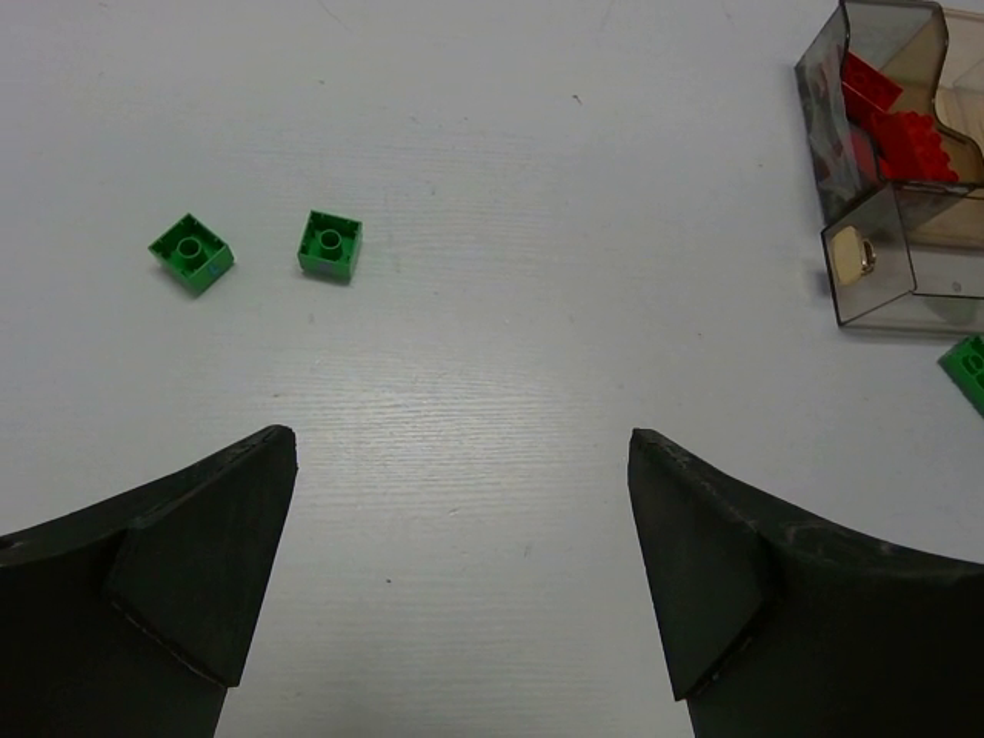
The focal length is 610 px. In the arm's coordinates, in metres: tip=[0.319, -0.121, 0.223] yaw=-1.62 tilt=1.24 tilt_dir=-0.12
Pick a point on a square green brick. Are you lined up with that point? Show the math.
Square green brick: at (196, 257)
Spot straight below the gripper: (398, 526)
Offset right in the picture ≈ -0.127 m
Offset up in the picture ≈ 0.147 m
Picture right, in the arm's axes = (cos(yaw), sin(yaw)) = (cos(-1.62), sin(-1.62)) = (-0.049, -0.999)
Picture up, in the arm's axes = (-sin(yaw), cos(yaw)) = (0.999, -0.049)
Move = offset right × picture right + offset up × picture up = -0.127 × (-0.049, -0.999) + 0.147 × (0.999, -0.049) = (0.153, 0.120) m
Goal = tip + move = (0.319, -0.121) + (0.153, 0.120) = (0.472, -0.001) m
Length of the move = √(0.153² + 0.120²) = 0.194 m
Lined up (within 0.02 m)? 0.194 ≥ 0.02, so no
